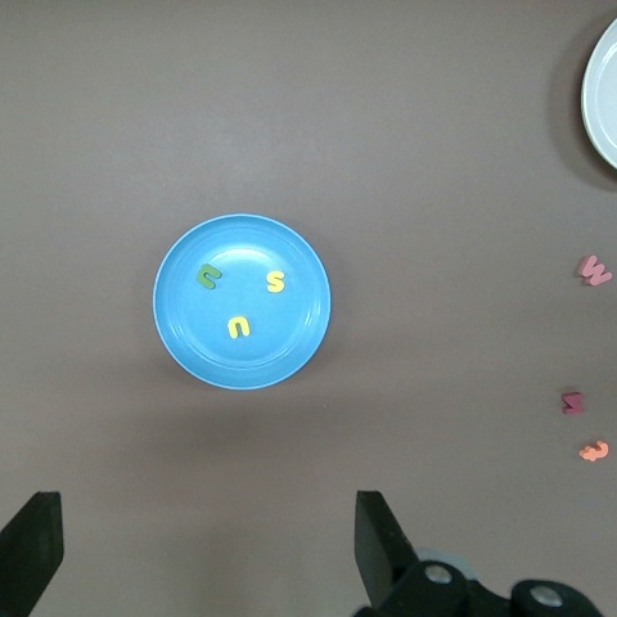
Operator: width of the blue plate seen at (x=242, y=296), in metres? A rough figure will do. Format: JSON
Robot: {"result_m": 0.20}
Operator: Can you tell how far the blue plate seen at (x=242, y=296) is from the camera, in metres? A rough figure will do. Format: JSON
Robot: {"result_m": 0.57}
